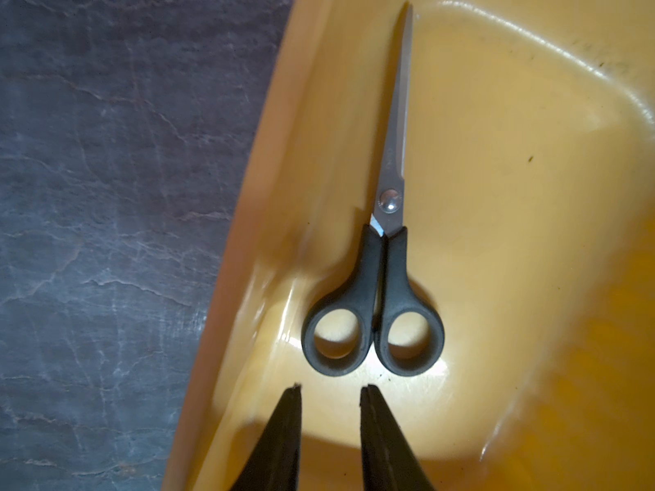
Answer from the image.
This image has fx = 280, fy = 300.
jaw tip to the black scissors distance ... 0.054 meters
